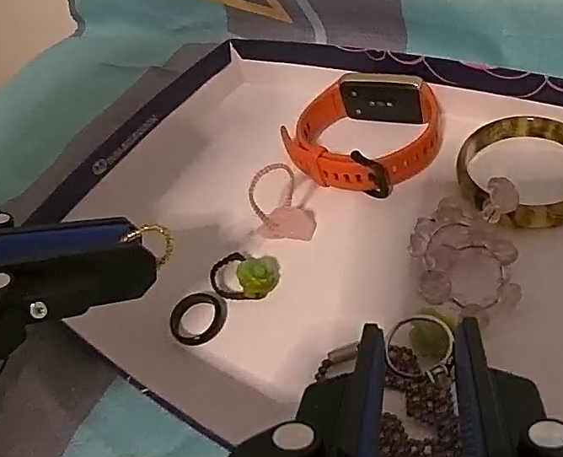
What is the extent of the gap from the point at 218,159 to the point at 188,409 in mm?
133

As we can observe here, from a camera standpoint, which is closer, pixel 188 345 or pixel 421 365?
pixel 421 365

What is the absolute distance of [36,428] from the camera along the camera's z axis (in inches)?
7.44

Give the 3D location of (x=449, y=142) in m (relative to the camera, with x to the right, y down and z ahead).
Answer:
(0.075, -0.039, 0.222)

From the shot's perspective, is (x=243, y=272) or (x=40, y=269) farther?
(x=243, y=272)

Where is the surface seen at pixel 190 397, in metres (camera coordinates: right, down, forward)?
(-0.035, 0.060, 0.177)

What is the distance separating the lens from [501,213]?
0.581 feet

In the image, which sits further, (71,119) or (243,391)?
(71,119)

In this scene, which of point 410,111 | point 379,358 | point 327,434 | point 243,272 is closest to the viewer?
point 327,434

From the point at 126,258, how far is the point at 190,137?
0.492ft

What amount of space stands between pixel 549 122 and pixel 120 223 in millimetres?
180

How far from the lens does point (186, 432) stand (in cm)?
17.0

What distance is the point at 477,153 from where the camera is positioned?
0.699ft

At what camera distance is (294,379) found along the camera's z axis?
170 mm

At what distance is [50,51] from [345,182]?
17.31 inches

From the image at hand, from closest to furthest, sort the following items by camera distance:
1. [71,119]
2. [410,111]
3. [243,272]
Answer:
[243,272], [410,111], [71,119]

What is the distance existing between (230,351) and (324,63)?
0.16 meters

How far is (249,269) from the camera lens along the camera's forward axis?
0.642 ft

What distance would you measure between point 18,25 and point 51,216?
754 millimetres

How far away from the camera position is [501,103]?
214 mm

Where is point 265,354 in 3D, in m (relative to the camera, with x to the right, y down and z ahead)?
(-0.007, 0.044, 0.180)

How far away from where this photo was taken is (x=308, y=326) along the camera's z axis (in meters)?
0.18

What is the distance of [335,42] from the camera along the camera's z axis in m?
0.35
